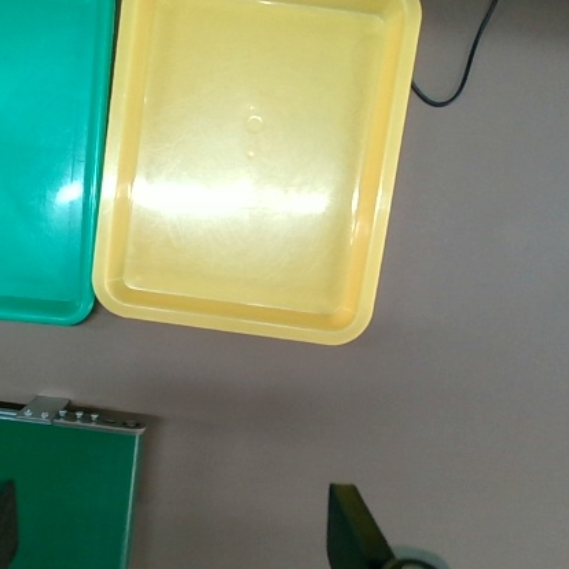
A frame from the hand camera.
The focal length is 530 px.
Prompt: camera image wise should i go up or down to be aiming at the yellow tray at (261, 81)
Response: Up.

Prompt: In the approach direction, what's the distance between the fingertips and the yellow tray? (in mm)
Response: 364 millimeters.

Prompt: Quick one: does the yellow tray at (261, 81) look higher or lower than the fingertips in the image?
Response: Higher.

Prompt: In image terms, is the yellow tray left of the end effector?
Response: No.

